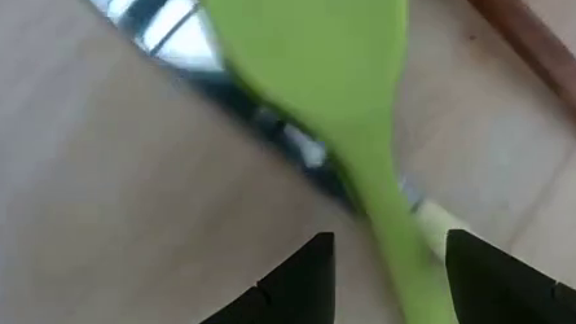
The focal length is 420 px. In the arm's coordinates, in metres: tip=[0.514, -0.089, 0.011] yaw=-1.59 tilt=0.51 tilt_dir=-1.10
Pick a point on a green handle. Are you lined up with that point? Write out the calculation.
Green handle: pixel (392, 257)
Going straight down, the gripper lands at: (387, 244)
Offset right in the image: about 0.002 m
Offset up in the image: about -0.004 m
Image right, in the arm's axes = (cos(yaw), sin(yaw)) = (cos(-1.59), sin(-1.59)) = (-0.019, -1.000)
Image up, in the arm's axes = (-sin(yaw), cos(yaw)) = (1.000, -0.019)
Move = offset right * image right + offset up * image up = 0.002 * (-0.019, -1.000) + (-0.004) * (1.000, -0.019) = (-0.004, -0.002) m
Target = tip + move = (0.514, -0.089) + (-0.004, -0.002) = (0.510, -0.091) m
Length of the move = sqrt((-0.004)^2 + (-0.002)^2) = 0.004 m
Lined up (within 0.02 m)? 0.004 < 0.02, so yes
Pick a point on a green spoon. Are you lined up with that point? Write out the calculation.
Green spoon: pixel (319, 12)
Going straight down, the gripper lands at: (387, 244)
Offset right in the image: about -0.020 m
Offset up in the image: about 0.056 m
Image right, in the arm's axes = (cos(yaw), sin(yaw)) = (cos(-1.59), sin(-1.59)) = (-0.019, -1.000)
Image up, in the arm's axes = (-sin(yaw), cos(yaw)) = (1.000, -0.019)
Move = offset right * image right + offset up * image up = -0.020 * (-0.019, -1.000) + 0.056 * (1.000, -0.019) = (0.056, 0.019) m
Target = tip + move = (0.514, -0.089) + (0.056, 0.019) = (0.570, -0.070) m
Length of the move = sqrt(0.056^2 + 0.019^2) = 0.059 m
Lined up (within 0.02 m)? 0.059 >= 0.02, so no
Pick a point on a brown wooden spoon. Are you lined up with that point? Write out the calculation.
Brown wooden spoon: pixel (540, 51)
Going straight down, the gripper lands at: (387, 244)
Offset right in the image: about 0.051 m
Offset up in the image: about 0.053 m
Image right, in the arm's axes = (cos(yaw), sin(yaw)) = (cos(-1.59), sin(-1.59)) = (-0.019, -1.000)
Image up, in the arm's axes = (-sin(yaw), cos(yaw)) = (1.000, -0.019)
Move = offset right * image right + offset up * image up = 0.051 * (-0.019, -1.000) + 0.053 * (1.000, -0.019) = (0.052, -0.052) m
Target = tip + move = (0.514, -0.089) + (0.052, -0.052) = (0.566, -0.141) m
Length of the move = sqrt(0.052^2 + (-0.052)^2) = 0.074 m
Lined up (within 0.02 m)? 0.074 >= 0.02, so no
